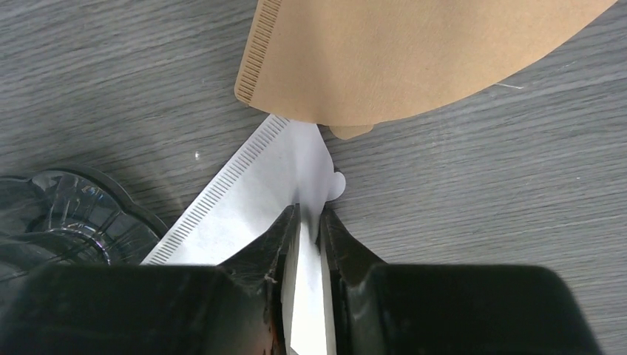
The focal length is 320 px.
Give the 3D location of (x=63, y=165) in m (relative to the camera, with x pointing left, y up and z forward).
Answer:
(0.116, 0.006, 0.146)

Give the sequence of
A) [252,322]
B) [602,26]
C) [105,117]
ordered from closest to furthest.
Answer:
[252,322] → [602,26] → [105,117]

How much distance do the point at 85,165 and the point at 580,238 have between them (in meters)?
0.24

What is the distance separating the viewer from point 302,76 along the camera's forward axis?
0.12 meters

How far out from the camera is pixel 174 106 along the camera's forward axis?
0.13 metres

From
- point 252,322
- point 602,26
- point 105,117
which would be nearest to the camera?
point 252,322

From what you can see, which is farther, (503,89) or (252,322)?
(503,89)

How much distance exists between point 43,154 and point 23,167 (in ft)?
0.05

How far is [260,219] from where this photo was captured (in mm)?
151

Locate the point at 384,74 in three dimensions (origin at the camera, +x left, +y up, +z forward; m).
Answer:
(-0.026, 0.040, 0.122)

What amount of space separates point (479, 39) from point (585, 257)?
12.2 centimetres

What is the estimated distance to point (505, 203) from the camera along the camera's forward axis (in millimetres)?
144

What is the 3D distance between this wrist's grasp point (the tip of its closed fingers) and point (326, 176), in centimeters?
2.1

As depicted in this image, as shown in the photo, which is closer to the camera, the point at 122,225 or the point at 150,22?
the point at 150,22

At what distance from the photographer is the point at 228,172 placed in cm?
14.3

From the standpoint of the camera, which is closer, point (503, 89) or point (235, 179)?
point (503, 89)

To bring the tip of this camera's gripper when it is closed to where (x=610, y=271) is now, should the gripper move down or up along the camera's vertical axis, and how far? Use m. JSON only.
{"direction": "down", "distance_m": 0.029}

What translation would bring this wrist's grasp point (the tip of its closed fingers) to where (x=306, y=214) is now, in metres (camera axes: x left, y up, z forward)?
(0.001, 0.000, -0.002)

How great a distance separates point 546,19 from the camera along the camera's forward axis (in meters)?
0.11

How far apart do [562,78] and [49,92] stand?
206mm

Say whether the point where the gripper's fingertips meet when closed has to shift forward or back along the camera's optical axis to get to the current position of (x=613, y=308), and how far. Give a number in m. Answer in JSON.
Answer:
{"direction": "forward", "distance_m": 0.019}

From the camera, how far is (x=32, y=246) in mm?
125

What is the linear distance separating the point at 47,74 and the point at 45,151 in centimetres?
3.7

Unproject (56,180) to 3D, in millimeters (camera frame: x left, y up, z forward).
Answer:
(114, -1, 139)

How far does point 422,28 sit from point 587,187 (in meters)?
0.10

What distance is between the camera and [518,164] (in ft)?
0.45

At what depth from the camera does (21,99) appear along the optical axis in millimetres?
135
